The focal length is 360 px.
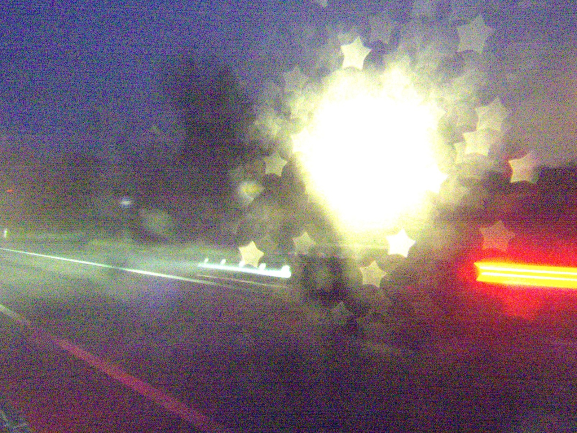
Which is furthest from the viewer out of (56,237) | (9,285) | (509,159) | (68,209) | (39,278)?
(509,159)

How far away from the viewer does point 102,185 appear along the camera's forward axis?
4349 cm

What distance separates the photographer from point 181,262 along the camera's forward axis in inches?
549

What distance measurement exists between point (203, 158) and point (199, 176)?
193 inches

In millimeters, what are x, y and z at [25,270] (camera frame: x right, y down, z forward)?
(-8881, 1751, 11848)

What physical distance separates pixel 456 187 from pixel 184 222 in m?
44.2

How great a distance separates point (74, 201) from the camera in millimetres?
43006

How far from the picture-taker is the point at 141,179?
148 feet

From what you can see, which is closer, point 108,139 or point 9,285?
point 9,285

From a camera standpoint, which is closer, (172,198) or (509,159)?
(172,198)

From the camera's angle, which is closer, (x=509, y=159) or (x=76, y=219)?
(x=76, y=219)

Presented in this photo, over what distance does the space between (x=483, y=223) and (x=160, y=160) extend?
46765 millimetres

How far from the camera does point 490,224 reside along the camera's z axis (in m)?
3.14

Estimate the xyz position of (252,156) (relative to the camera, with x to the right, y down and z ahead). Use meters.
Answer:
(-4.47, -7.18, 44.02)

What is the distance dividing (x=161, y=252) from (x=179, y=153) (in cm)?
2549

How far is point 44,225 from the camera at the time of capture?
42.9 m

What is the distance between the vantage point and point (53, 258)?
15.4 meters

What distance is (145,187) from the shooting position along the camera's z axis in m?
41.0

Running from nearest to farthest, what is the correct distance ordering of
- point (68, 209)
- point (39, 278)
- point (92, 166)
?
point (39, 278) → point (68, 209) → point (92, 166)

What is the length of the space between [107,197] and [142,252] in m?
25.5

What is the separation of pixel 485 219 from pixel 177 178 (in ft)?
132

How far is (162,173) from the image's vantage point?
43.7 meters

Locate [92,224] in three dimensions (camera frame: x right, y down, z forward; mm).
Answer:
(-21264, 808, 38188)
